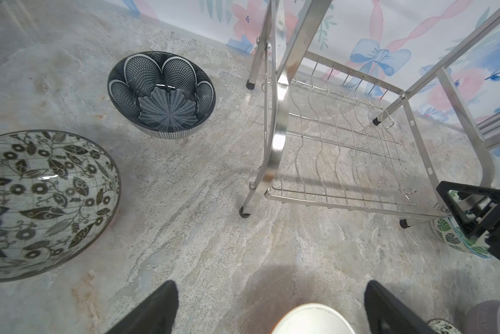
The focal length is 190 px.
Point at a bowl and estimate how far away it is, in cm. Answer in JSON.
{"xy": [60, 189], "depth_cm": 20.2}
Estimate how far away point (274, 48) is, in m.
0.191
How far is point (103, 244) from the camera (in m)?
0.207
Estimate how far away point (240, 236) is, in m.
0.259
